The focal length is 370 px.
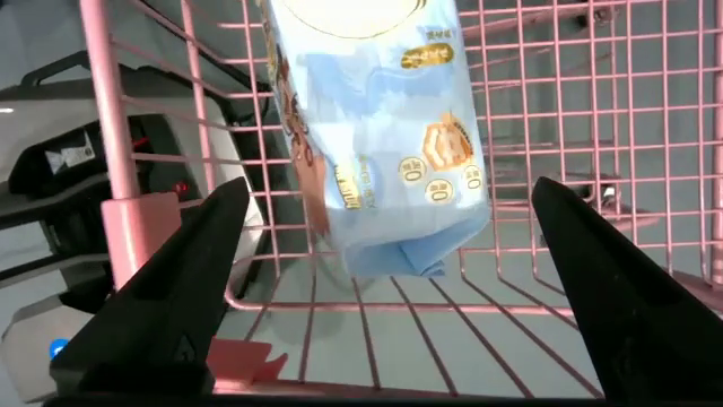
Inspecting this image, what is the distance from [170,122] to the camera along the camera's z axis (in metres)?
0.639

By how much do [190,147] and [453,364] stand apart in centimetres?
74.4

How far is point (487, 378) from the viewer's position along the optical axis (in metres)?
0.859

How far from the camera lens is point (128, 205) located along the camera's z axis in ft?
0.503

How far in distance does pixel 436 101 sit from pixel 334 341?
0.838 m

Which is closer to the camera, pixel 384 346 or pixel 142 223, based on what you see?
pixel 142 223

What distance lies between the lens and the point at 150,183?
665 millimetres

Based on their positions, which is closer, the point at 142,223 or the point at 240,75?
the point at 142,223

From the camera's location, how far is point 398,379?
89.0cm

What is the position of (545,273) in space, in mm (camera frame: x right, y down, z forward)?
(421, 145, 823)

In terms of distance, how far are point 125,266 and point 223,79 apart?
0.770 m

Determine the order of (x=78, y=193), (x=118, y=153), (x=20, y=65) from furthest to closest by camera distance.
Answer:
(x=20, y=65), (x=78, y=193), (x=118, y=153)

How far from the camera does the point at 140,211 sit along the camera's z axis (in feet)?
0.516

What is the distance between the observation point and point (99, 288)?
771mm

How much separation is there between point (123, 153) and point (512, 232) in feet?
2.606

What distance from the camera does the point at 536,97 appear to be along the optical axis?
781mm

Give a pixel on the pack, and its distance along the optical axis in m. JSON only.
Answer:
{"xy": [384, 124], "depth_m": 0.138}

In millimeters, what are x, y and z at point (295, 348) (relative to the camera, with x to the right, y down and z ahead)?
(-154, 346, 908)
